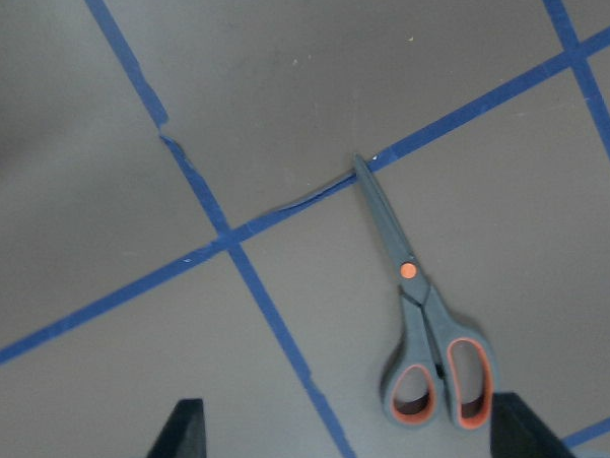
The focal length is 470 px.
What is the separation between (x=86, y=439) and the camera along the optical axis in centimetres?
33.5

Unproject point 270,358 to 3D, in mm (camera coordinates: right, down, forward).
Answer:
(-24, 89, 321)

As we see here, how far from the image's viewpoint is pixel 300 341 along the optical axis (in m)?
0.32

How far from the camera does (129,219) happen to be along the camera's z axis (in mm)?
308

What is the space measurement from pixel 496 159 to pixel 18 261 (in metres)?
0.32

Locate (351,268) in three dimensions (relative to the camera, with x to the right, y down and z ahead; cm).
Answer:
(3.1, 2.6, 30.8)

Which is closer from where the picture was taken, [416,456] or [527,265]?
[527,265]

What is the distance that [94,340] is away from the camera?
0.32 m

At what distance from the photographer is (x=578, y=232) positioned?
0.983ft

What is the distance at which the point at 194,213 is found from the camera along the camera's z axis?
305 mm

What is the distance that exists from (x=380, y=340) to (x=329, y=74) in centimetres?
17.5

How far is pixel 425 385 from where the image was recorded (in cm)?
31.9

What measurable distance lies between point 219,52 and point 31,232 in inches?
6.69

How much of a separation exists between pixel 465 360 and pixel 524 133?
15.2 cm

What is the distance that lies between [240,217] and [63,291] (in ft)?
0.43

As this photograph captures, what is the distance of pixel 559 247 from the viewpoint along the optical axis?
0.30 meters

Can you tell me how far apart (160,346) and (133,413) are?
55mm

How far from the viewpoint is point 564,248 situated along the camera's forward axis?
0.989ft

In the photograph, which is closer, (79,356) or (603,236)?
(603,236)

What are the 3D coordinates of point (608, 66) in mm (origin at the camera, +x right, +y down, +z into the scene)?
(183, -98, 282)

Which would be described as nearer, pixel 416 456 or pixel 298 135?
pixel 298 135
